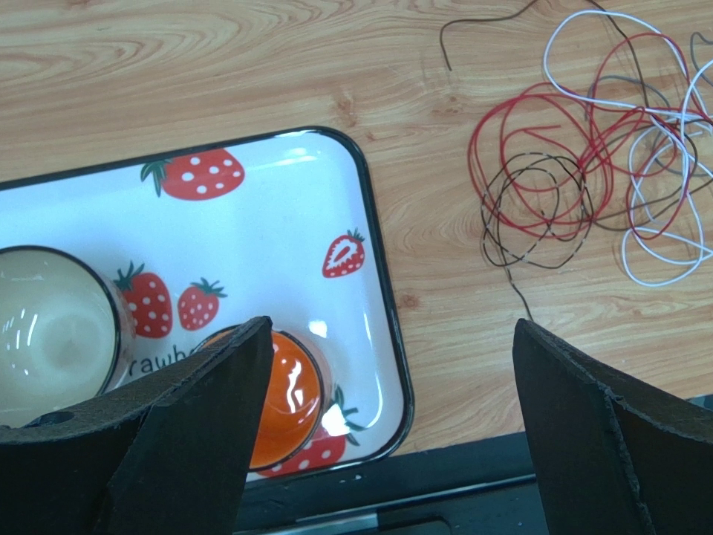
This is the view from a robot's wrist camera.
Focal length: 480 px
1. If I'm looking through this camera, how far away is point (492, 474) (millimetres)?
367 mm
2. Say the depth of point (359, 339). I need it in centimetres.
37.8 cm
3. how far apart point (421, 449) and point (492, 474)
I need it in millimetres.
60 mm
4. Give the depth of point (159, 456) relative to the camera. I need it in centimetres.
8.1 cm
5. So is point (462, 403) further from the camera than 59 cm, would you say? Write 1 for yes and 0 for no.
0
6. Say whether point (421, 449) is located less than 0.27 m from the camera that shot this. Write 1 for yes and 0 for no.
0
